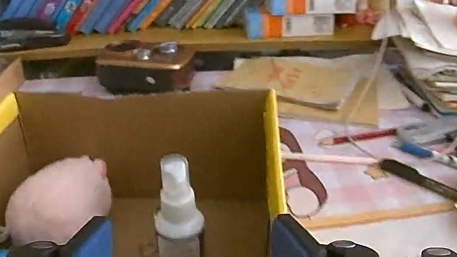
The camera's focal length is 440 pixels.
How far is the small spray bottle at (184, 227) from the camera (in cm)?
28.4
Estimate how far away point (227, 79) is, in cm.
64.4
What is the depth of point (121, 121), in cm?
37.8
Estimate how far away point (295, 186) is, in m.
0.425
